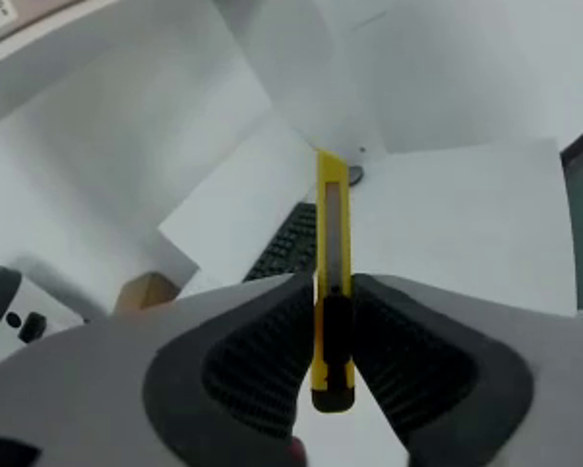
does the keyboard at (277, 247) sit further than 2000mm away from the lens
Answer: Nope.
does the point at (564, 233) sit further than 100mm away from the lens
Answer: Yep.
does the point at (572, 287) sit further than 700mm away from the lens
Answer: Nope.
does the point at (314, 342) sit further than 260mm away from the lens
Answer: Nope.
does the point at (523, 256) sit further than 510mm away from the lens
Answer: Nope.
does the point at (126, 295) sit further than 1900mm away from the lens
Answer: Nope.
